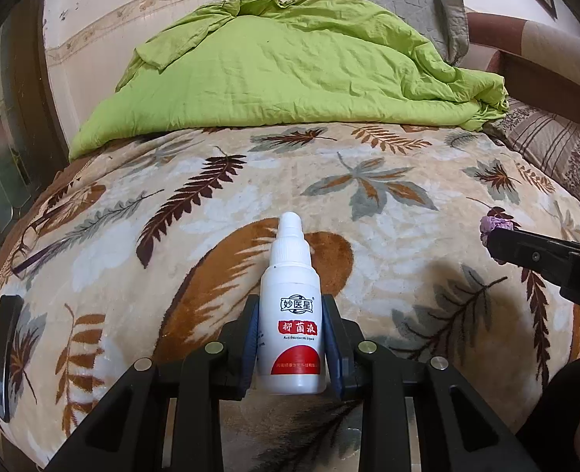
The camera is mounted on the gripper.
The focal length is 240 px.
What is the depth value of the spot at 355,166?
30.6 centimeters.
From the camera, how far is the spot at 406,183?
27.4 centimeters.
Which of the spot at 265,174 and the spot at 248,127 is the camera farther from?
The spot at 248,127.
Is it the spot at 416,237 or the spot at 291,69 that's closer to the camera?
The spot at 416,237.
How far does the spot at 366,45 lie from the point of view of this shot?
50.2 centimeters.
